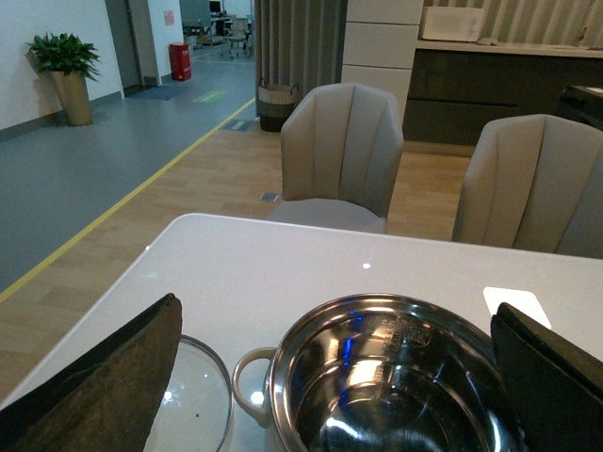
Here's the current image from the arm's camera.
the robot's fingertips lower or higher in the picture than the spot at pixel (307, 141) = lower
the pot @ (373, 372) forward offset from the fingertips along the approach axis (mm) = 213
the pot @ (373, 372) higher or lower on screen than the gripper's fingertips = lower
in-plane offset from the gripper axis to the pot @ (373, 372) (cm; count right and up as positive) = (7, -28)
